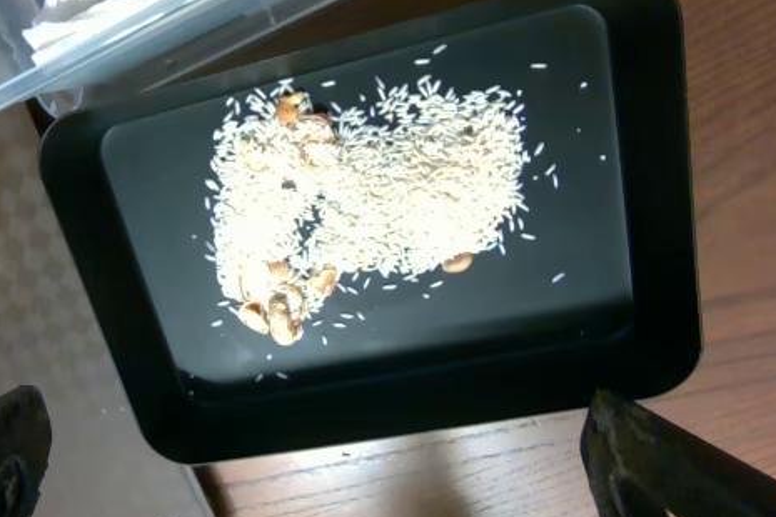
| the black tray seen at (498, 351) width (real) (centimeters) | 19.1 |
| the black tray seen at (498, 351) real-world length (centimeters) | 27.5 |
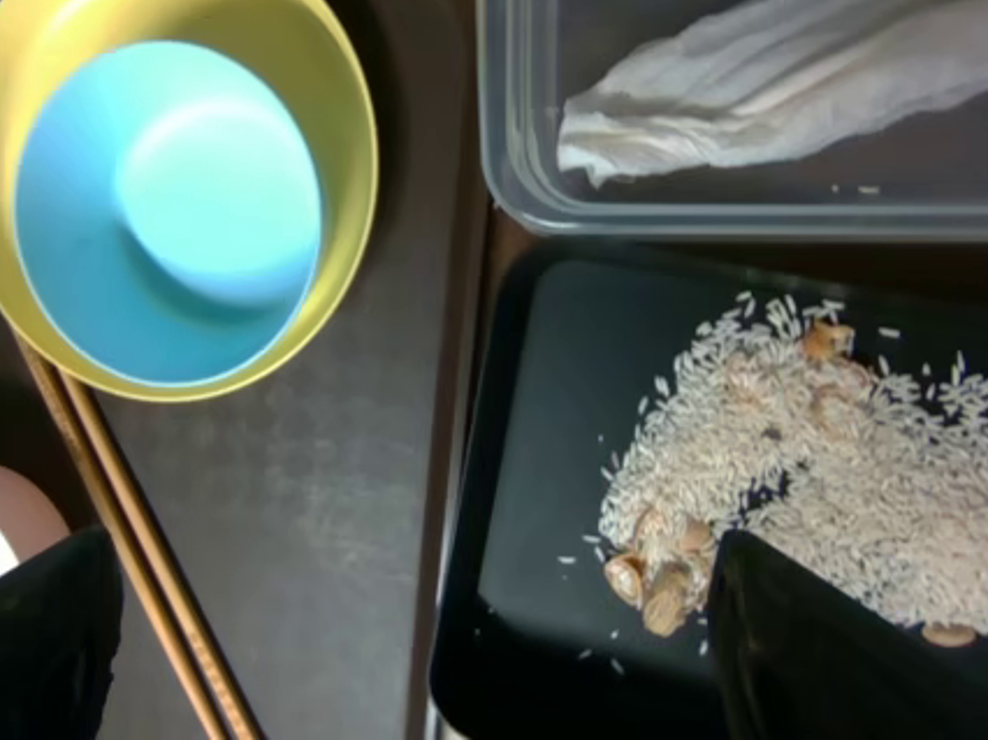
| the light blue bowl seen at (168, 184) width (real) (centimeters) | 11.5 |
